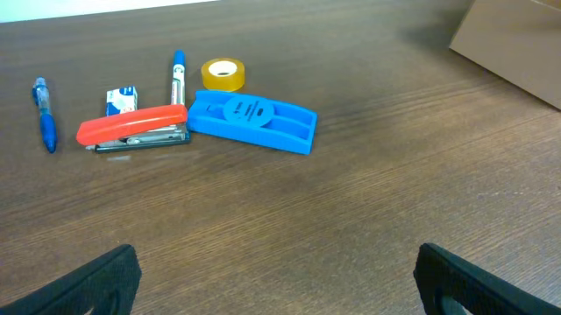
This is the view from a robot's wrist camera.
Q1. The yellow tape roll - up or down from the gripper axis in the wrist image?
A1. Up.

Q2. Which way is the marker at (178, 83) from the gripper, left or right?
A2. Left.

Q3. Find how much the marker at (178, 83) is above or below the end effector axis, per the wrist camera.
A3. 0.2 cm up.

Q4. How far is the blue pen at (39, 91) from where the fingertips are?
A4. Roughly 37.9 cm.

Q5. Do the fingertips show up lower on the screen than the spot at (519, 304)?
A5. No.

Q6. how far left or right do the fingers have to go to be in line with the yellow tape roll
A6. 7.4 cm left.

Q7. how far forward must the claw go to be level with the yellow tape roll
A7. Roughly 30.6 cm.

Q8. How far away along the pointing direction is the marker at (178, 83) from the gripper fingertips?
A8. Roughly 28.1 cm.

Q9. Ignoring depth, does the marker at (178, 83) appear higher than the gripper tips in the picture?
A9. Yes.

